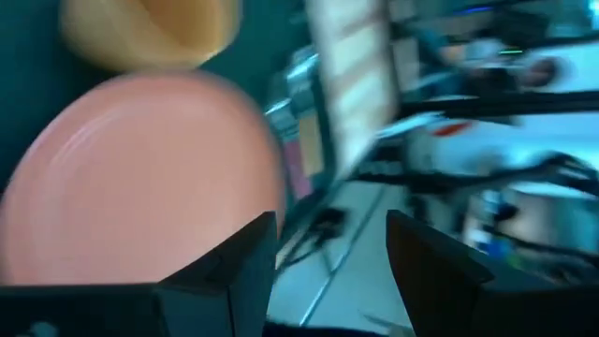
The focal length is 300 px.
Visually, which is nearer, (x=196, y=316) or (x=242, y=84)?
(x=196, y=316)

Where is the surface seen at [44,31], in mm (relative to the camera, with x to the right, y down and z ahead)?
(-181, -98, 210)

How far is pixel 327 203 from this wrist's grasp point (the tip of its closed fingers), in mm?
433

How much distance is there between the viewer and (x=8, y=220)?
179mm

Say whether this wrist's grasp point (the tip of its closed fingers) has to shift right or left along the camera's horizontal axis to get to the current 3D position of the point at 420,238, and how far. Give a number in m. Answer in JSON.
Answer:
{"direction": "right", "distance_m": 0.021}

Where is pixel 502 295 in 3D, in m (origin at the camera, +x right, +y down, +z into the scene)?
(0.035, 0.021, 0.052)

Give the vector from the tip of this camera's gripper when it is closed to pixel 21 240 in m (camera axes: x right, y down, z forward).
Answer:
(-0.183, 0.023, 0.075)

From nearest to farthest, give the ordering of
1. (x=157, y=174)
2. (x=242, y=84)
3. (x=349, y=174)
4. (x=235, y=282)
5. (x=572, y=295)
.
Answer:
1. (x=572, y=295)
2. (x=235, y=282)
3. (x=157, y=174)
4. (x=242, y=84)
5. (x=349, y=174)

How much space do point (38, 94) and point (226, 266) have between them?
0.771 feet

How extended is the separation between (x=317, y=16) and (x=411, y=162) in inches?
22.96

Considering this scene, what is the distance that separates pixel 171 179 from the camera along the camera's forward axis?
0.955 feet

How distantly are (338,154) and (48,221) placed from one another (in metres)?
0.44

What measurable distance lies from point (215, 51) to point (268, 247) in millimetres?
169

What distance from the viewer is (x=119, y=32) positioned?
18.5 centimetres

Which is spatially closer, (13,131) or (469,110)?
(13,131)

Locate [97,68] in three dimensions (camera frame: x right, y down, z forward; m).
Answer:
(-0.163, -0.082, 0.239)

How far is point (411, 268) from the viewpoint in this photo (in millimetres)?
85

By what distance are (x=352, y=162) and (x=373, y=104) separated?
16.2 cm

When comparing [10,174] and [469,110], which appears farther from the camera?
[469,110]

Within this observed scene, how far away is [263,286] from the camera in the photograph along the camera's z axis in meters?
0.08

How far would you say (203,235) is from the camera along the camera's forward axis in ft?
1.07

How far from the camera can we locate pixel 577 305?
39mm

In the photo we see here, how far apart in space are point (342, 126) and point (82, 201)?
438mm

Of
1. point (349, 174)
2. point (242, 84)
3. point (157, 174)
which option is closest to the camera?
point (157, 174)

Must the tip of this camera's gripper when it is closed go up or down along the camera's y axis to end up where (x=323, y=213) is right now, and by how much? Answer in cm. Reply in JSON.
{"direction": "down", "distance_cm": 5.5}

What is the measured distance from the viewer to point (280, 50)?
41.8 cm

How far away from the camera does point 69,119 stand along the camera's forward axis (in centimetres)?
19.7
